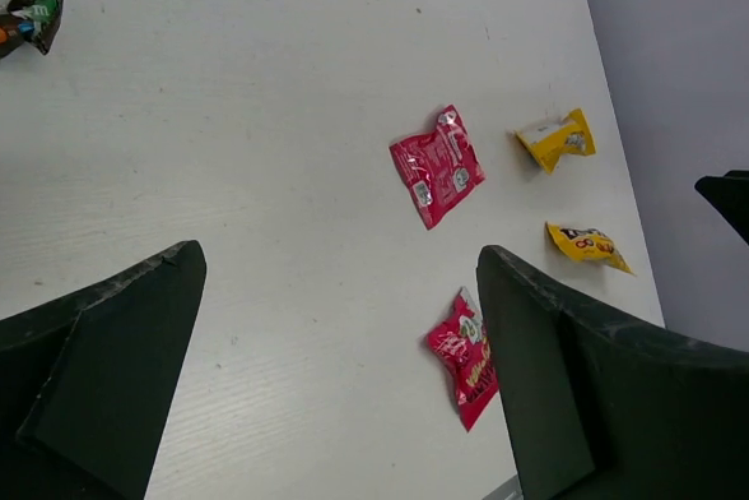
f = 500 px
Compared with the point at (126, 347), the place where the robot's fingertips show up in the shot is higher.
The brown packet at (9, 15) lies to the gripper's left.
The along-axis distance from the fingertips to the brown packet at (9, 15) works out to 16.1 centimetres.
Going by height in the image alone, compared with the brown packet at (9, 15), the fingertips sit lower.
